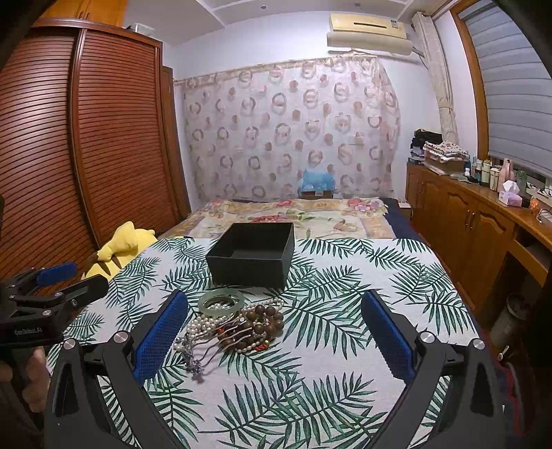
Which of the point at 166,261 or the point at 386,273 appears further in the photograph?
the point at 166,261

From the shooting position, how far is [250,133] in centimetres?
202.3

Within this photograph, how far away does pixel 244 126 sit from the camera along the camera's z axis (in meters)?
2.00

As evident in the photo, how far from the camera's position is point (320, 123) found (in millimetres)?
1883

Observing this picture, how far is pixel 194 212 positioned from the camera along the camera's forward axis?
5.007 ft

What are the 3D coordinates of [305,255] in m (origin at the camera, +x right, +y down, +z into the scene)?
(0.059, 0.043, 0.411)

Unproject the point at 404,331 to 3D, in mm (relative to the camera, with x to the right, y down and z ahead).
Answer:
(54, 41, 70)

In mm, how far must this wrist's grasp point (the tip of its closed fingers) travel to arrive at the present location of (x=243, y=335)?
147

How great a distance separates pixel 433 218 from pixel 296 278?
166.1 cm

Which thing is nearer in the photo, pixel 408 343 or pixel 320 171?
pixel 408 343

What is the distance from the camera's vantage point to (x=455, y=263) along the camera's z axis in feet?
3.47

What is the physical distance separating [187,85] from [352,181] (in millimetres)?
2149

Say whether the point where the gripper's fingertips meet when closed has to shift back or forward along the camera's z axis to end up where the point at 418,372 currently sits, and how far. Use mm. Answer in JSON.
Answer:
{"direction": "back", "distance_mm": 83}

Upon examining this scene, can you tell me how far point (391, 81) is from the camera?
1.50m

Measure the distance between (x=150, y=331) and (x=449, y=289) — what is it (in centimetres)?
38.9

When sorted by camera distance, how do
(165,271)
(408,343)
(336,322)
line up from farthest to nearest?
(165,271), (336,322), (408,343)

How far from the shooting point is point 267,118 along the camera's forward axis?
1.94m

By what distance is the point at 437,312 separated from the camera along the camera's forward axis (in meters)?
0.23

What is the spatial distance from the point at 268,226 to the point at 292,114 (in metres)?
1.88

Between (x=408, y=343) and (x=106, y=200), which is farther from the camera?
(x=106, y=200)

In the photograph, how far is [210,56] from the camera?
5.597 feet

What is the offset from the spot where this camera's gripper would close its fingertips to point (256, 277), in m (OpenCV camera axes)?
(-0.030, 0.034, 0.202)

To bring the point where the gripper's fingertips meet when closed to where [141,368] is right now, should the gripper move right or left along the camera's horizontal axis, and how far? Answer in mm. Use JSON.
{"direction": "left", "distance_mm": 53}

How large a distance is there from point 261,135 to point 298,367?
2154 millimetres

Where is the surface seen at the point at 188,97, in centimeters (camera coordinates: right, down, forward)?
(-98.2, -154.4, 192.4)

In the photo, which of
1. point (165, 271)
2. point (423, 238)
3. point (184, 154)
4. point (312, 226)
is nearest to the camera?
point (165, 271)

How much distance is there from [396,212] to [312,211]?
571 mm
